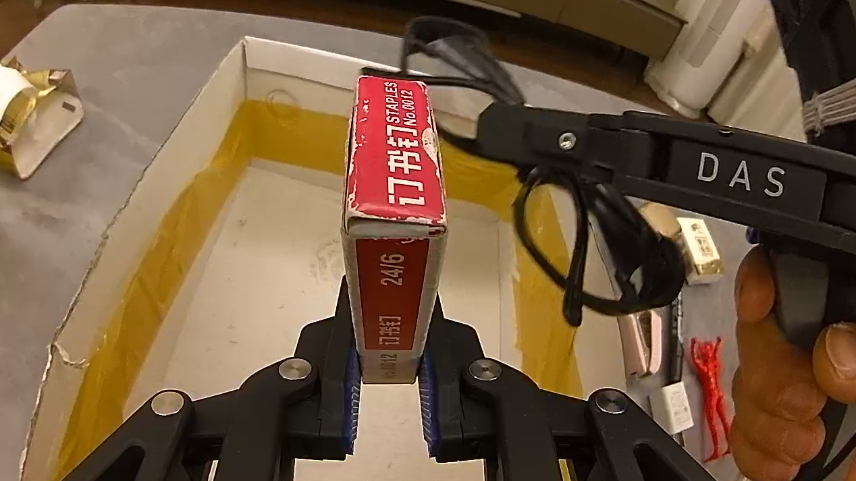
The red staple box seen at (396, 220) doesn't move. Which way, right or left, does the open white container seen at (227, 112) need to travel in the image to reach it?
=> Right.
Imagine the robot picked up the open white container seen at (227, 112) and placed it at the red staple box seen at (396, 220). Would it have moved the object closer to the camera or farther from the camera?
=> Closer.
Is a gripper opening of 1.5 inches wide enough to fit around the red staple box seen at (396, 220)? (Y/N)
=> Y.
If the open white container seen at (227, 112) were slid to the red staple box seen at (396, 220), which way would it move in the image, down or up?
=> Down.
